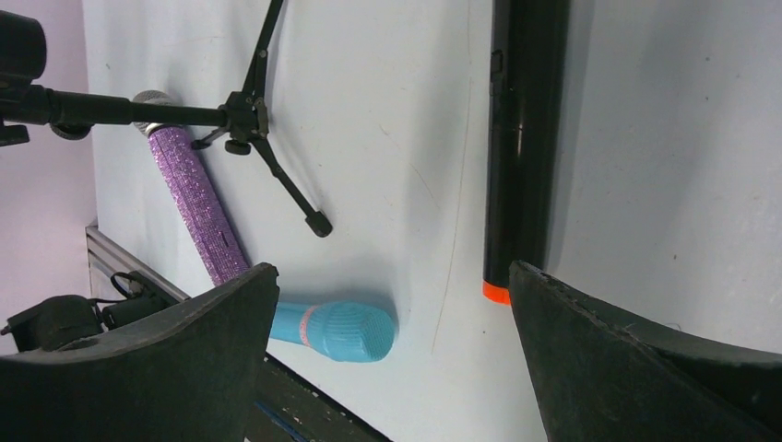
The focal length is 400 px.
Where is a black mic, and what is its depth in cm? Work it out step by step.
Location: (521, 138)
Edges: (489, 149), (555, 153)
Size in the image = √((555 - 489)² + (153 - 149)²) = 66 px
Real size ≈ 3.3 cm
Depth = focal length × real size / size in the image = 400 × 3.3 / 66 = 20.0 cm
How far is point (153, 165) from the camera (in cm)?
51.9
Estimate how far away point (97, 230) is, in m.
0.699
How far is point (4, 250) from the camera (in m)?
0.639
